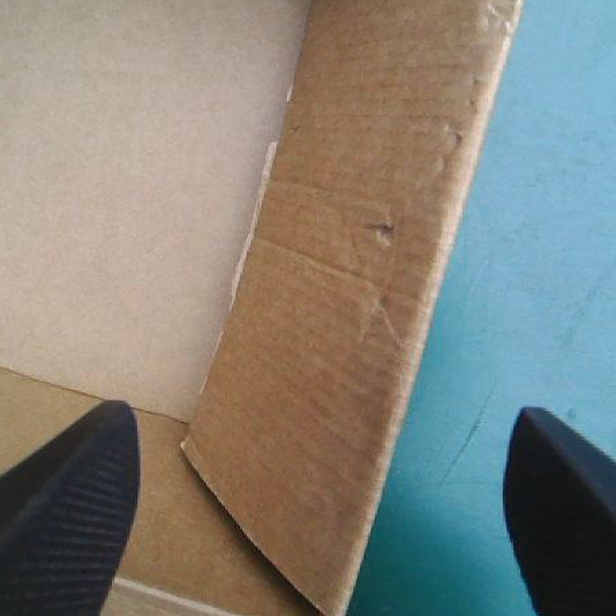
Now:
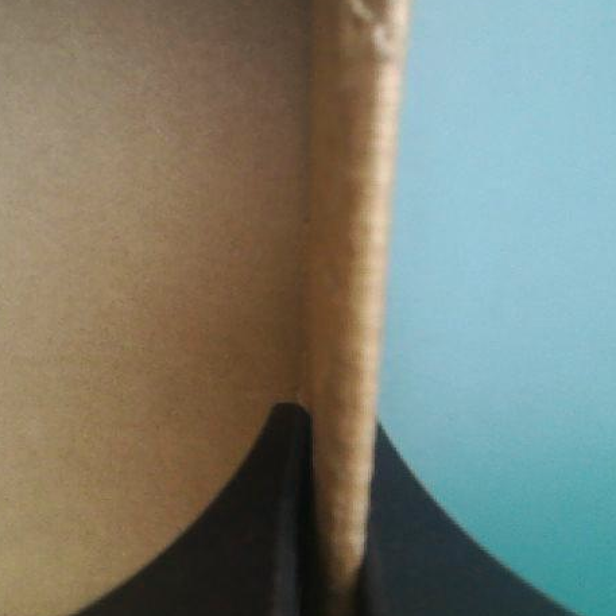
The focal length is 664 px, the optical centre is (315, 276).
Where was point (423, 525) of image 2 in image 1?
on the gripper
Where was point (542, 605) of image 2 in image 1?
on the gripper
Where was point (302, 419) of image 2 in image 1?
on the gripper
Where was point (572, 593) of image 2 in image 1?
out of view
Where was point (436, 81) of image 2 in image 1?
out of view
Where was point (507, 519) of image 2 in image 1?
out of view
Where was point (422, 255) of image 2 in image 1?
out of view
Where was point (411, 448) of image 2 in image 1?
out of view
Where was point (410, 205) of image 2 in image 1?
out of view
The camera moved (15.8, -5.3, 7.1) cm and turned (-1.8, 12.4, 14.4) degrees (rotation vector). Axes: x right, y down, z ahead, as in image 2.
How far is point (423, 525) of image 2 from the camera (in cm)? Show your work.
In image 1: it moves with the camera, so can't triangulate
Depth by eye: about 8.0 cm
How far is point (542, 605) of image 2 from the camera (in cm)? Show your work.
In image 1: it moves with the camera, so can't triangulate
Depth by eye: about 6.4 cm
